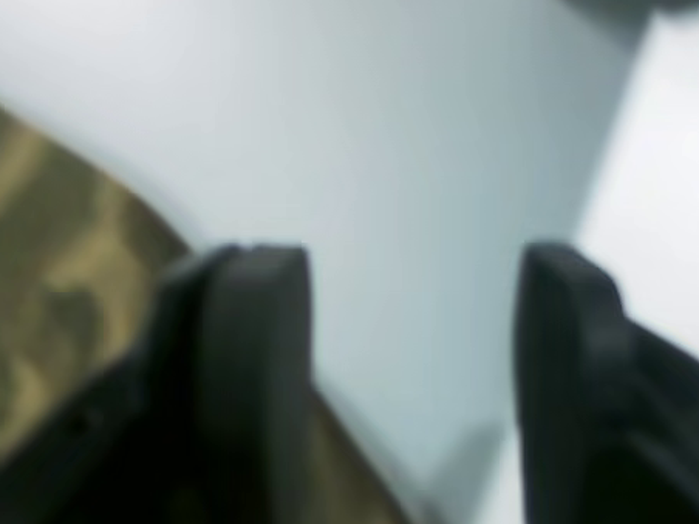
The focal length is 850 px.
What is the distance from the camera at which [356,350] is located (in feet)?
0.523

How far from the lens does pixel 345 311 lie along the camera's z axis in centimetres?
16.3

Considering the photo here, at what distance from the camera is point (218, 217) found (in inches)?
7.07

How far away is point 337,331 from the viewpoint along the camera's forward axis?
0.531 feet
